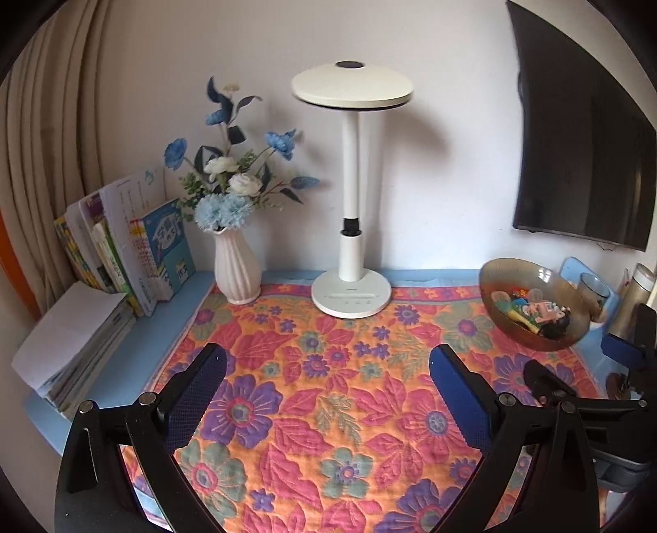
the depth at the floral cloth near (312, 410)? Use a full sentence.
The floral cloth near (312, 410) lies at roughly 29.0 cm from the camera.
the depth at the point at (420, 85)? Use a full sentence.
The point at (420, 85) lies at roughly 38.3 cm from the camera.
the depth at the white ribbed vase near (238, 267)? Use a full sentence.
The white ribbed vase near (238, 267) lies at roughly 44.8 cm from the camera.
the depth at the white desk lamp near (350, 181)? Use a full sentence.
The white desk lamp near (350, 181) lies at roughly 42.2 cm from the camera.
